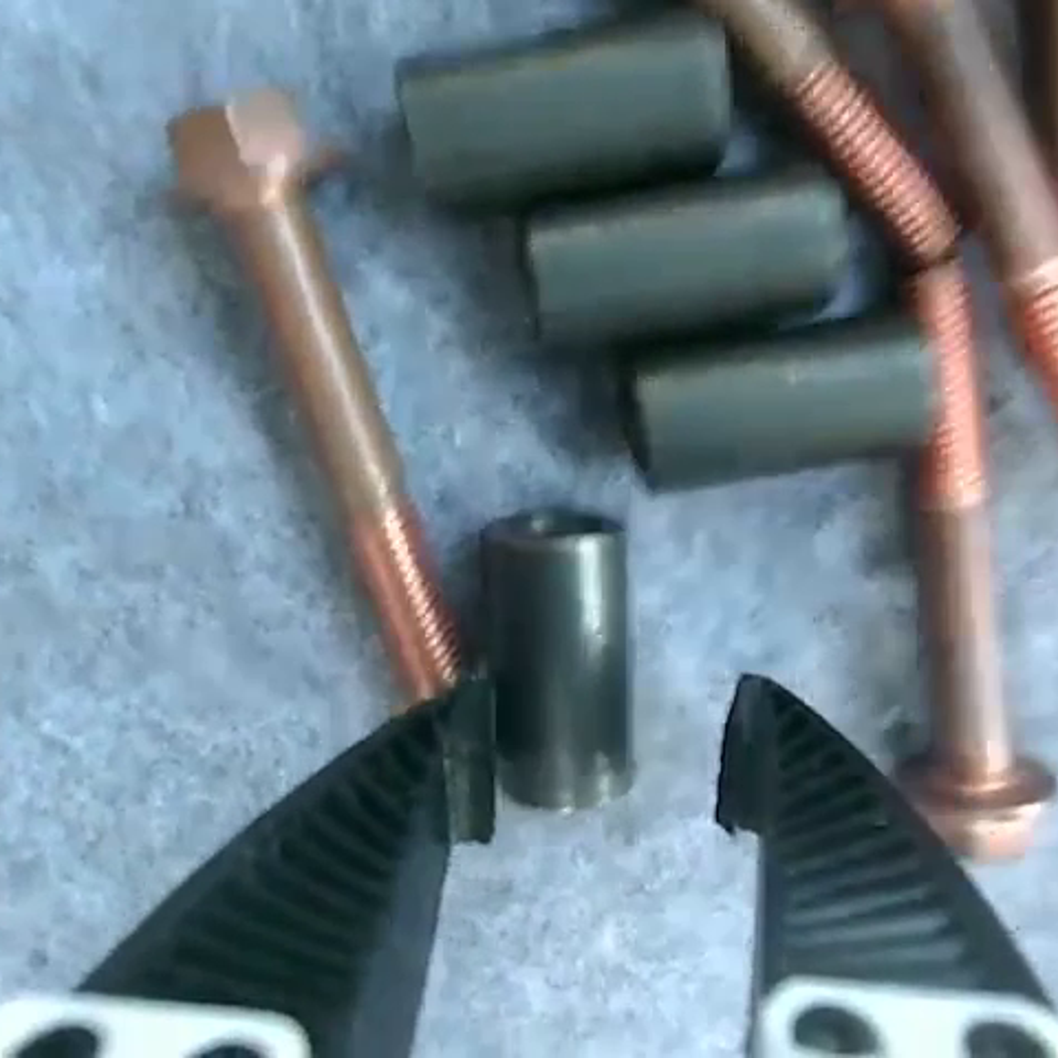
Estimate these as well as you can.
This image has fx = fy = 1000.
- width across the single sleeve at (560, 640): 20 mm
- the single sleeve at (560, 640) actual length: 36 mm
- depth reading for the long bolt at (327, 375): 110 mm
